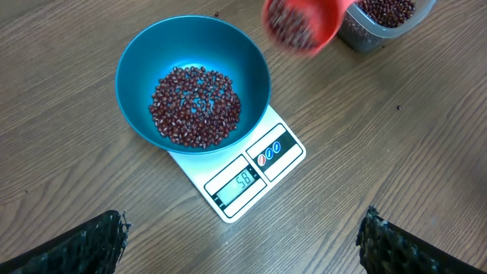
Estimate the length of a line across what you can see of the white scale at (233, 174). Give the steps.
Actual size ≈ 15.0 cm
Endpoints: (198, 189), (283, 122)
Size in pixels = sqrt((283 - 198)^2 + (189 - 122)^2) = 108 px
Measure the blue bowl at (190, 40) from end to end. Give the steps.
Actual size ≈ 16.6 cm
Endpoints: (115, 84), (270, 84)
Size in pixels = 270 - 115 = 155 px
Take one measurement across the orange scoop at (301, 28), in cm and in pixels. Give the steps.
Actual size ≈ 5.9 cm
Endpoints: (265, 28), (338, 28)
Size in pixels = 338 - 265 = 73 px
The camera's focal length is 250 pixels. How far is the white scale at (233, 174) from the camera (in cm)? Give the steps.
Depth = focal length * actual size / size in pixels = 250 * 15.0 / 108 = 34.7 cm
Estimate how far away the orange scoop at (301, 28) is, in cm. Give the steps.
Depth = focal length * actual size / size in pixels = 250 * 5.9 / 73 = 20.2 cm
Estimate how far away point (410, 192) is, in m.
0.377
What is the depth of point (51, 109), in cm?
33.9
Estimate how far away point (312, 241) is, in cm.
33.7
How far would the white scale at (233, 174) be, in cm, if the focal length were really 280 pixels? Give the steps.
Depth = focal length * actual size / size in pixels = 280 * 15.0 / 108 = 38.9 cm
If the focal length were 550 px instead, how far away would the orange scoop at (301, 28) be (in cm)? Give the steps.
Depth = focal length * actual size / size in pixels = 550 * 5.9 / 73 = 44.5 cm
